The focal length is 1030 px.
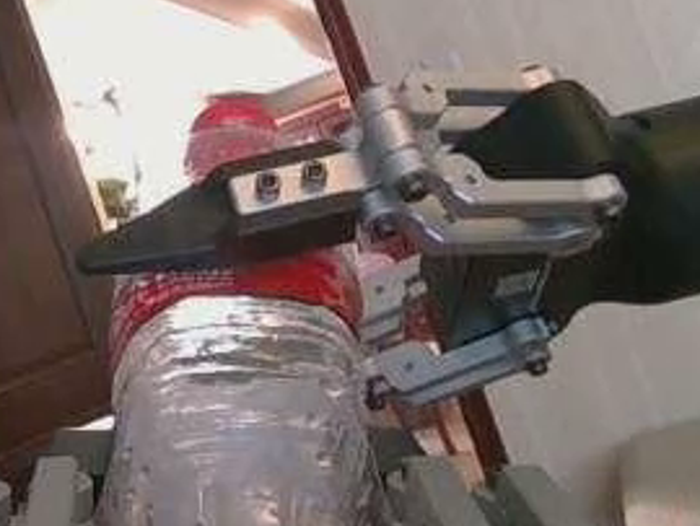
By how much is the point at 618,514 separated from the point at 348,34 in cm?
122.3

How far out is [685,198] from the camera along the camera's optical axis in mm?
248

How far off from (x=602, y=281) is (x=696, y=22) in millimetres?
2152

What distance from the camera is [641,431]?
2.364 m

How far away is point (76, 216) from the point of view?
255.0cm

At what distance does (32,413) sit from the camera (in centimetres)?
220.9

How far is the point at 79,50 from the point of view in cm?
268.8

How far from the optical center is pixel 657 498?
194.5cm

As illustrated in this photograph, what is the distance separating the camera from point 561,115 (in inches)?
9.39

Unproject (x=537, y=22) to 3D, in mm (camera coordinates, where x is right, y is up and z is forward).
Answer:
(406, 534, 2324)

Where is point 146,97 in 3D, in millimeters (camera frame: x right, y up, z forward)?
(-542, 443, 2668)

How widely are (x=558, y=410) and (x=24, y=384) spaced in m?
1.194

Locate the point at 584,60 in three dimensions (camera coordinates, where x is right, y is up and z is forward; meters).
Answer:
(0.500, 0.442, 2.309)

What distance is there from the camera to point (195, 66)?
2.621m

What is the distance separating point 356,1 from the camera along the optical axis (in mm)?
2398
